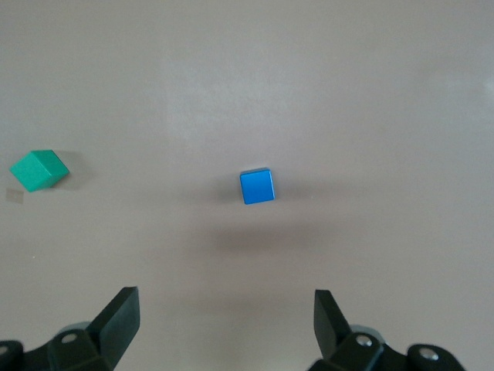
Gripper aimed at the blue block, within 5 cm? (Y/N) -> Y
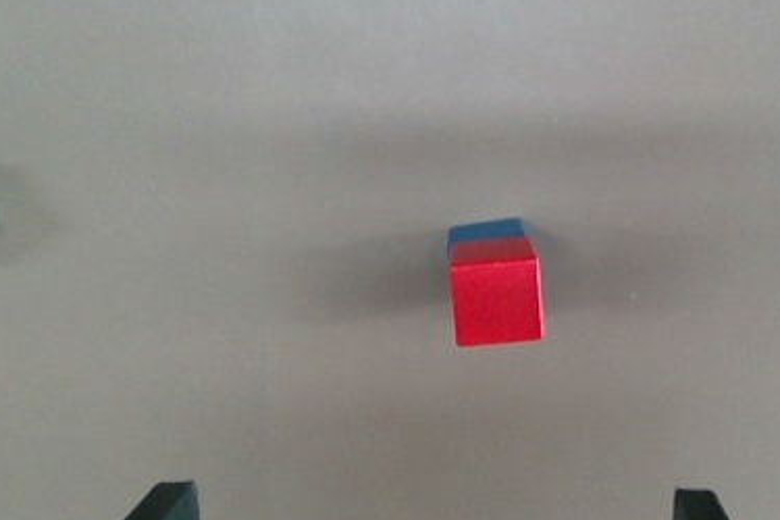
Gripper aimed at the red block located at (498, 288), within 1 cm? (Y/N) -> N
